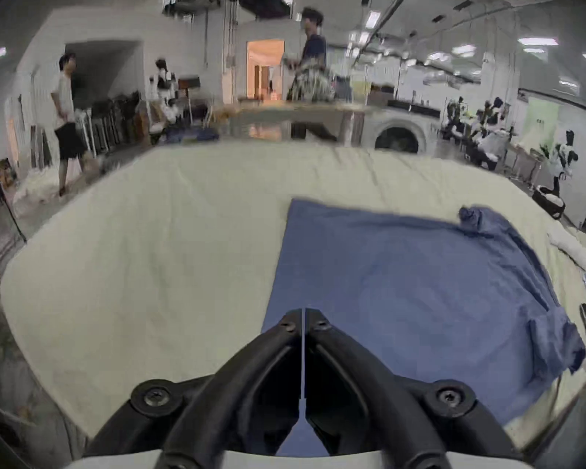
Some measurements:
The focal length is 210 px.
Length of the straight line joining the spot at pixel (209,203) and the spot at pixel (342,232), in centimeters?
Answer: Around 29.1 cm
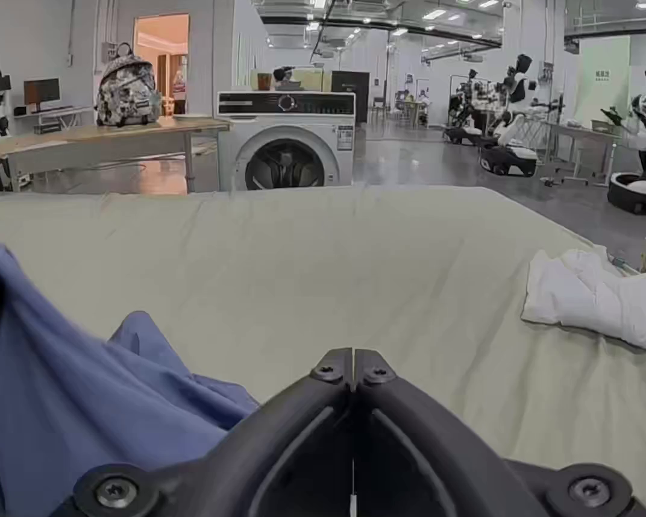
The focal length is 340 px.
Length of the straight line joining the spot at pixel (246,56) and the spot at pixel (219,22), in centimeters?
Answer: Around 142.5 cm
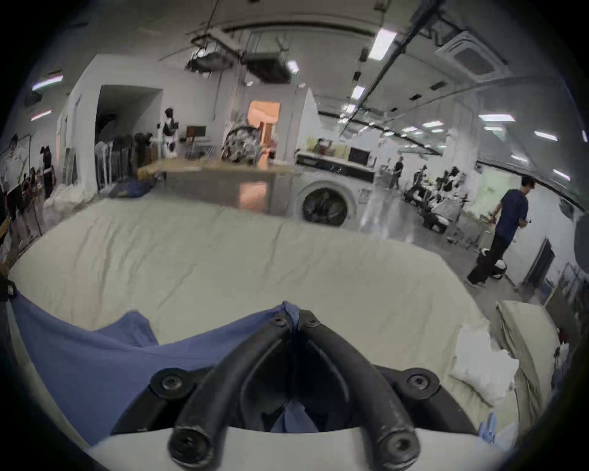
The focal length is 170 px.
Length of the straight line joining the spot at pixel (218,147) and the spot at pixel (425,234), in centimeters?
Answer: Around 640.5 cm
